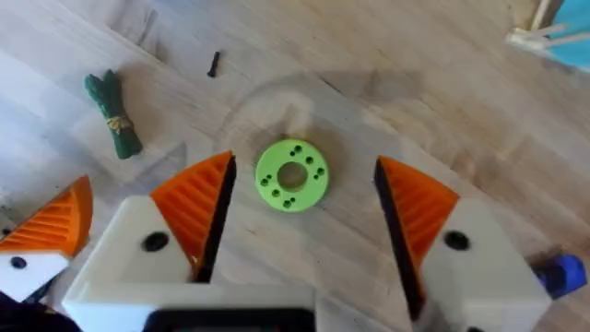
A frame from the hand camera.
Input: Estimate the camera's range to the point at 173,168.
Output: In this image, the depth of the point at 173,168 is roughly 41.8cm.
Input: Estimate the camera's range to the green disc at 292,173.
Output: In this image, the depth of the green disc at 292,173 is roughly 41.8cm.
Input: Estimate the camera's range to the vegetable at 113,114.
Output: In this image, the depth of the vegetable at 113,114 is roughly 38.7cm.
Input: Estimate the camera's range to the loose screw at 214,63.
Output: In this image, the depth of the loose screw at 214,63 is roughly 39.7cm.
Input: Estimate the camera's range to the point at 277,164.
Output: In this image, the depth of the point at 277,164 is roughly 40.1cm.
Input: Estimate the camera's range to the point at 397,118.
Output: In this image, the depth of the point at 397,118 is roughly 41.4cm.
